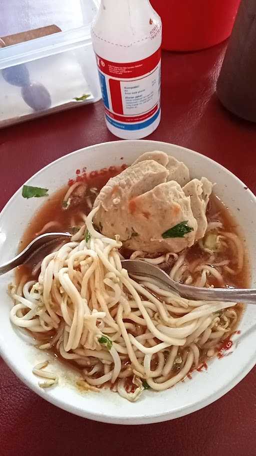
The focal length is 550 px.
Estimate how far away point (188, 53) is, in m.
0.579
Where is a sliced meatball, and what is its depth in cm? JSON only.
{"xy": [124, 197], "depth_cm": 40.5}
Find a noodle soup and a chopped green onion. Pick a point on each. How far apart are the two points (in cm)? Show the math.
Noodle soup: at (122, 303), depth: about 39.8 cm
Chopped green onion: at (178, 230), depth: about 39.9 cm
Offset in the image plane: about 6.7 cm
Depth offset = 39.9 - 39.8 = 0.1 cm
Straight-line distance = sqrt(offset in the image plane^2 + depth offset^2) = sqrt(6.7^2 + 0.1^2) = 6.7 cm
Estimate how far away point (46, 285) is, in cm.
39.6
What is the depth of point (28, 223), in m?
0.437
